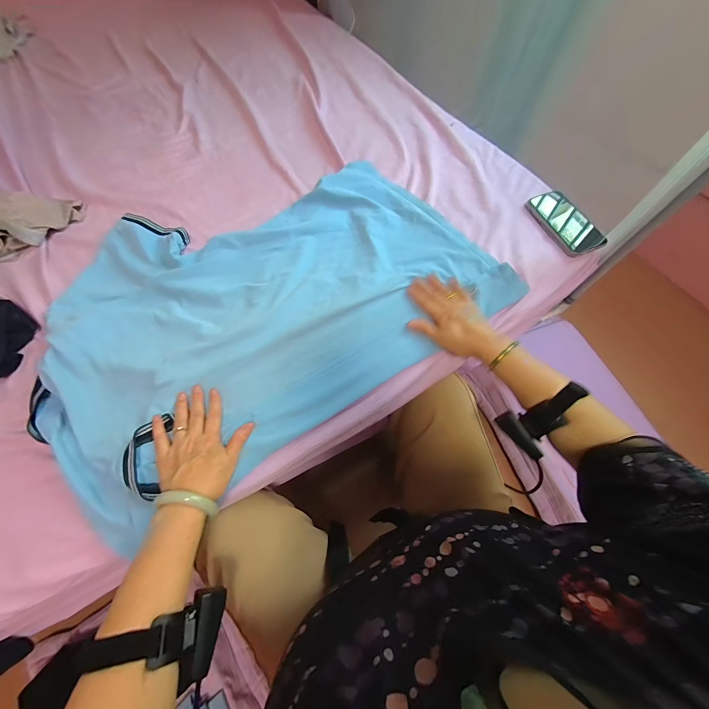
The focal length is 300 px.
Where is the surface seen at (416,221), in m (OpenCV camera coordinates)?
(0.121, -0.260, 0.585)

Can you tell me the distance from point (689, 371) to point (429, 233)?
1.30 metres

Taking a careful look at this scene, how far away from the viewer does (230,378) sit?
451 millimetres

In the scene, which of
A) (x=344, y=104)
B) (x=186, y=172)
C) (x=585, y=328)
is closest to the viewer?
(x=186, y=172)

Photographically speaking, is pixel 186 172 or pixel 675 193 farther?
pixel 186 172

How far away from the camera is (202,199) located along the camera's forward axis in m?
0.62

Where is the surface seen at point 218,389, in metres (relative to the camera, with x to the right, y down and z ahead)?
(-0.201, 0.051, 0.444)

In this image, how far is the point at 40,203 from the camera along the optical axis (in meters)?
0.56

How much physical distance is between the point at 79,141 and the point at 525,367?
1042 mm

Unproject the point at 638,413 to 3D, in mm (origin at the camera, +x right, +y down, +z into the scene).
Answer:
(844, 175, 891)

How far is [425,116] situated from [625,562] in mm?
888

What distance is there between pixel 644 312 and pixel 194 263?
150.1cm

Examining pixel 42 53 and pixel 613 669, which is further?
pixel 42 53

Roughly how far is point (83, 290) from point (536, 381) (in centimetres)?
72.5

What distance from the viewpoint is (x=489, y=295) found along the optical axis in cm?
49.5

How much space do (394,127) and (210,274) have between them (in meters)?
0.56

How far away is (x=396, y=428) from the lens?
1.968 feet

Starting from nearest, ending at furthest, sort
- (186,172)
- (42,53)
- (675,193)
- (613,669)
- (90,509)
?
(613,669) < (90,509) < (675,193) < (186,172) < (42,53)

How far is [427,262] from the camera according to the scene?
21.43 inches

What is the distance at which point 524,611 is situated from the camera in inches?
7.24

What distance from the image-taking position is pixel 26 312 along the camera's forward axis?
1.637 ft

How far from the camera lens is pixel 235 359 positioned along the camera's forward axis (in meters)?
0.46

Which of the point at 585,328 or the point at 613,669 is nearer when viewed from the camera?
the point at 613,669
